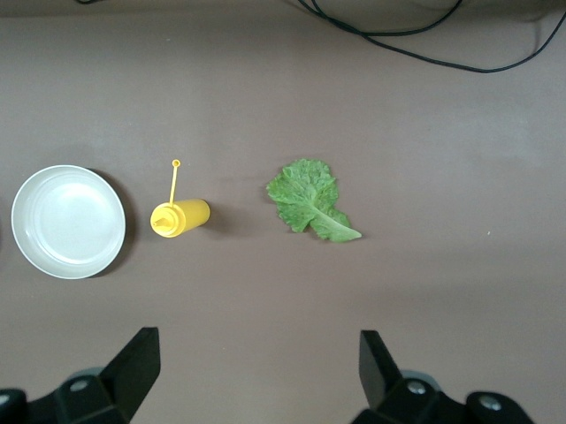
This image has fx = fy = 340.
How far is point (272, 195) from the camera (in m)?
0.571
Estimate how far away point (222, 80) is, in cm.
58.0
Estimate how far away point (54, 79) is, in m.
0.587
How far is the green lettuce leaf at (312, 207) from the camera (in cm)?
57.5
